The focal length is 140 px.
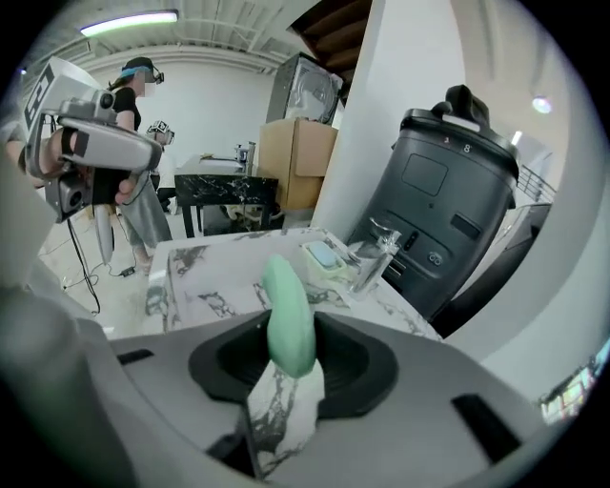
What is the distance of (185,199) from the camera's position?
536 millimetres

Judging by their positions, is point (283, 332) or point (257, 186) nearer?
point (283, 332)

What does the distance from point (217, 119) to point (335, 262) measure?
294.5 centimetres

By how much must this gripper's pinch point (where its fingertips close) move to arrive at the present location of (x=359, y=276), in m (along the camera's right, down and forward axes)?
(0.136, 0.019, 0.182)

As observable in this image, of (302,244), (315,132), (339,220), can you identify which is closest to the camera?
(302,244)

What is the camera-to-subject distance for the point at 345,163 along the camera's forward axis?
0.624m

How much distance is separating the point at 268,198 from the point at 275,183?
9.3cm

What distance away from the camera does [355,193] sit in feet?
2.560

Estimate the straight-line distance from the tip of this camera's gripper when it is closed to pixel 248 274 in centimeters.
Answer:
20.7

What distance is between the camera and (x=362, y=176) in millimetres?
726

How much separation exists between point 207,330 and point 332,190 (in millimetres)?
748

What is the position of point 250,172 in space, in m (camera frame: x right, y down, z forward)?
(-0.276, -0.402, 0.742)

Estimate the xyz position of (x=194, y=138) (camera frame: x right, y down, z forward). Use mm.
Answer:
(-1750, -1756, 1777)

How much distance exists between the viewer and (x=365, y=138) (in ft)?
1.906

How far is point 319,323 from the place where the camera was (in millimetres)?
95

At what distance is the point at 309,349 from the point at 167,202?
8.091 feet

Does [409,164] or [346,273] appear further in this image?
[409,164]

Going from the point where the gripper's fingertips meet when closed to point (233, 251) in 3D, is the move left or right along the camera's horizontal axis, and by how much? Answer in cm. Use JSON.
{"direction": "left", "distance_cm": 14.1}

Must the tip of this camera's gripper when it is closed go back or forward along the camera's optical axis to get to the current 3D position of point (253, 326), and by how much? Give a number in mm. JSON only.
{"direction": "back", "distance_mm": 25}

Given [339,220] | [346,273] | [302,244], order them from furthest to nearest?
1. [339,220]
2. [302,244]
3. [346,273]

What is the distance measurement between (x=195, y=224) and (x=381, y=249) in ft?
6.640

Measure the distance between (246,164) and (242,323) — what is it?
1.184 meters

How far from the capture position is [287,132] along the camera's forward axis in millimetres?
586

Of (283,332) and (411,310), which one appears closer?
(283,332)

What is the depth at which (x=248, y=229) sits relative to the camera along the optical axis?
1.139m

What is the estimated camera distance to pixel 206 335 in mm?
62

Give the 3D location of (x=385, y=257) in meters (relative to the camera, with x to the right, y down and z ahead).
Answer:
(0.153, 0.026, 0.233)
